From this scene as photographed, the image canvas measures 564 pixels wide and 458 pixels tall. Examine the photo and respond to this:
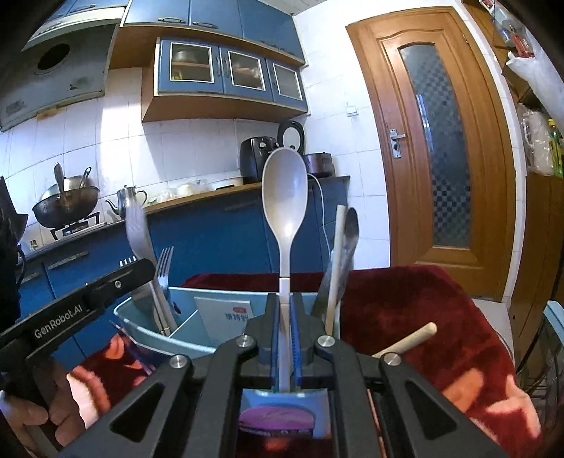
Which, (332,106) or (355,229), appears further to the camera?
(332,106)

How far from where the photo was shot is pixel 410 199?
1.126m

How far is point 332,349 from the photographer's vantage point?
72mm

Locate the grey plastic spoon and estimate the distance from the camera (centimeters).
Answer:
[284,204], 15.6 centimeters

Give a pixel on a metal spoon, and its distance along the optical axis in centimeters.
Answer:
(347, 239), 11.7 centimeters

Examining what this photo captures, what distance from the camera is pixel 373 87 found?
1.064 meters

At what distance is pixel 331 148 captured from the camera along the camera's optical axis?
143.2cm

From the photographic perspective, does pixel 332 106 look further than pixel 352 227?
Yes

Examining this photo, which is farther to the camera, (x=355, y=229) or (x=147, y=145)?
(x=147, y=145)

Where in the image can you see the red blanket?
[405,299]

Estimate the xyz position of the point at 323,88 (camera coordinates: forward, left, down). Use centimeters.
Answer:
(131.3, -29.8, -103.0)

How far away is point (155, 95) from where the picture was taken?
71.1 cm

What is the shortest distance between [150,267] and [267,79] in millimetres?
1403

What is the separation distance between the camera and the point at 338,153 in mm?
1406

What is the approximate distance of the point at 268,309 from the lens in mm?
101

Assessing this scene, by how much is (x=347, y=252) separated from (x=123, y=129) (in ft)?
4.201

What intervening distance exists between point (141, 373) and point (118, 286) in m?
0.182

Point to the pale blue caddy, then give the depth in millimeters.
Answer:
(146, 319), 176 millimeters

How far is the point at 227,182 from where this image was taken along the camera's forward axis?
3.444ft

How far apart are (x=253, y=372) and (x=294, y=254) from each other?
1006mm

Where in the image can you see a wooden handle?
(405, 342)

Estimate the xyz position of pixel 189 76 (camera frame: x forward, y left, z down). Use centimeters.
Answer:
(80.1, 45.1, -76.6)
